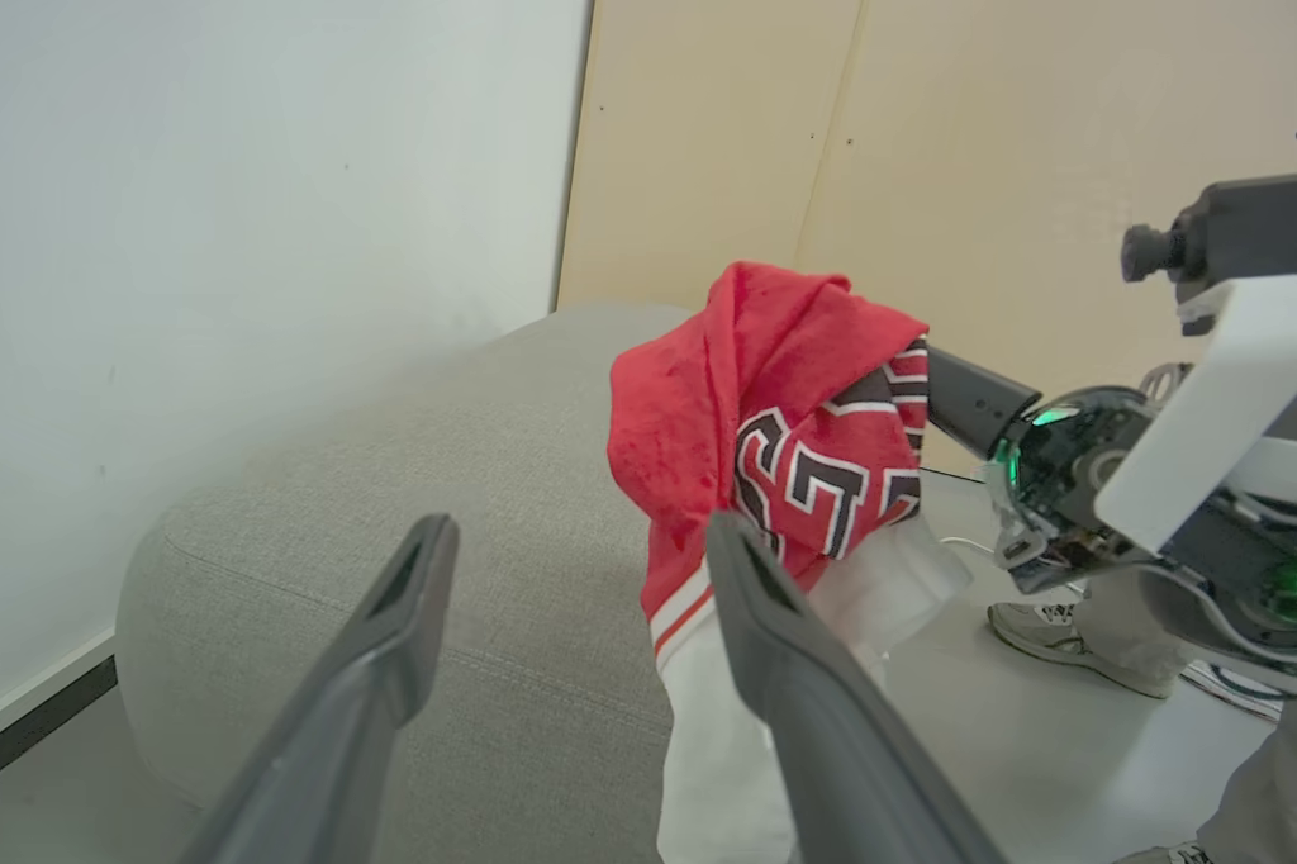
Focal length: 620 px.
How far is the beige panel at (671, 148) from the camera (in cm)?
133.7
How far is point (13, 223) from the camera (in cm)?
48.0
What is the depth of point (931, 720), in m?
0.80
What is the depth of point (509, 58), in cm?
111.4
